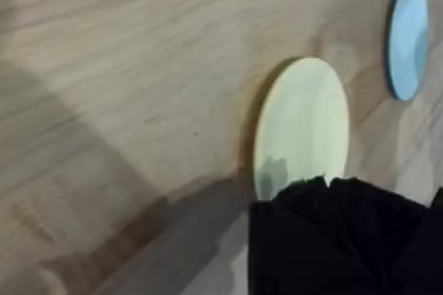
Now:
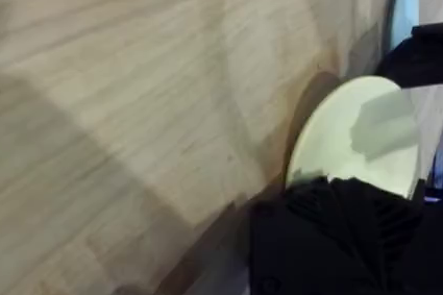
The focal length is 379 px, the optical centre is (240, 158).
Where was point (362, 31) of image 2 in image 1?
[354, 33]
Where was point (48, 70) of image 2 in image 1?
[24, 43]
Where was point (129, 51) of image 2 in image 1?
[95, 34]
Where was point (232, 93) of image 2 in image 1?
[199, 77]
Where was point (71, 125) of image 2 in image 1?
[42, 87]
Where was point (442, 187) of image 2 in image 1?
out of view
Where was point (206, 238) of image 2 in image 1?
[171, 199]
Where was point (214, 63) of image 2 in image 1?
[178, 49]
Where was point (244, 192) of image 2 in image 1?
[211, 166]
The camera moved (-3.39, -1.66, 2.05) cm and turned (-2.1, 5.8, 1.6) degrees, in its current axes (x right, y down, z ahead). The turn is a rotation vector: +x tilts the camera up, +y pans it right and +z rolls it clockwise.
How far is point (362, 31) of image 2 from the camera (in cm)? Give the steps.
Same point in image 1: (354, 33)
Lens distortion: small
With the camera's turn undone = (354, 33) rotated by (2.1, -5.8, -1.6) degrees = (311, 18)
Disparity in x = 311 - 362 = -51 px
Pixels from centre = 311 - 240 = 71 px
Depth = (focal length * move right - pixels from centre * move ahead) / disparity = (379 * (-3.39) - 71 * 2.05) / (-51) = (-1284.81 - 145.55) / (-51) = -1430.36 / (-51) = 28.0 cm
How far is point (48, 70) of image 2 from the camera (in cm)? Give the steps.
Same point in image 1: (24, 43)
Lens distortion: small
With the camera's turn undone = (24, 43) rotated by (2.1, -5.8, -1.6) degrees = (-37, 26)
Disparity in x = -37 - 48 = -85 px
Pixels from centre = -37 - 240 = -277 px
Depth = (focal length * move right - pixels from centre * move ahead) / disparity = (379 * (-3.39) - (-277) * 2.05) / (-85) = (-1284.81 - (-567.85)) / (-85) = -716.96 / (-85) = 8.4 cm
